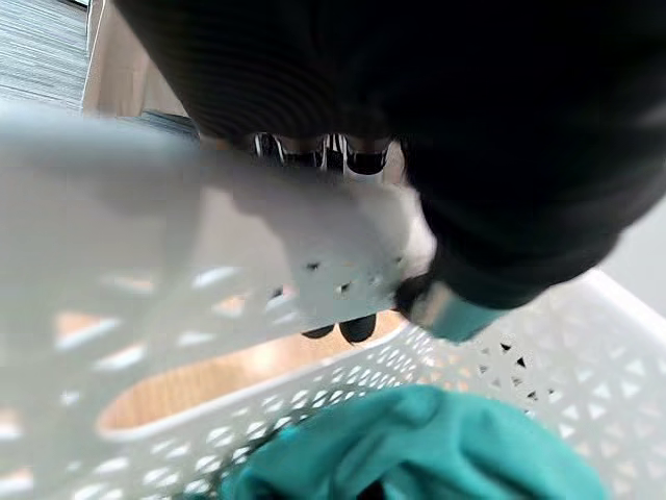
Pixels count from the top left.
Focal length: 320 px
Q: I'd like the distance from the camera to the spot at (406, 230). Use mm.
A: The depth is 98mm.
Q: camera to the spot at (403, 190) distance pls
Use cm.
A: The spot at (403, 190) sits about 9.3cm away.
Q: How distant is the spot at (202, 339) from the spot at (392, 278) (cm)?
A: roughly 6.2cm
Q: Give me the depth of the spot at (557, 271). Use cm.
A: I'd say 7.5cm.
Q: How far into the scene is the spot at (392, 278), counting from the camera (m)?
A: Roughly 0.109m.
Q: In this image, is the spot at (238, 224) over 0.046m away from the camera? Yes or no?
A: yes
